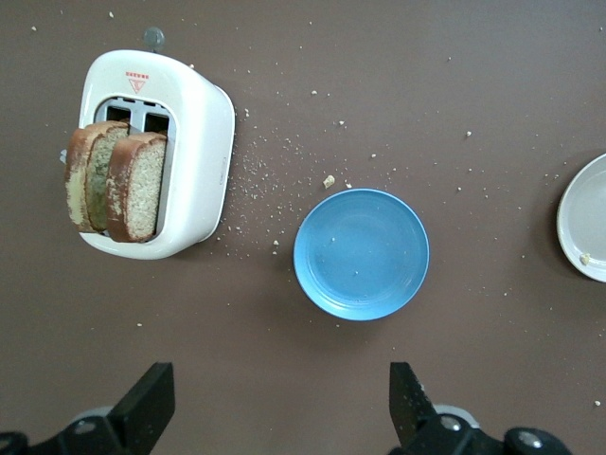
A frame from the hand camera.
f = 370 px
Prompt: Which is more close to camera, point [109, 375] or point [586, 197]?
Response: point [586, 197]

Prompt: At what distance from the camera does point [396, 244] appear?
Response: 54.7 centimetres

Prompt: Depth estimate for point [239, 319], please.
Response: 58.4 centimetres

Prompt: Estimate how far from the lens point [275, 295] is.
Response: 57.5 centimetres

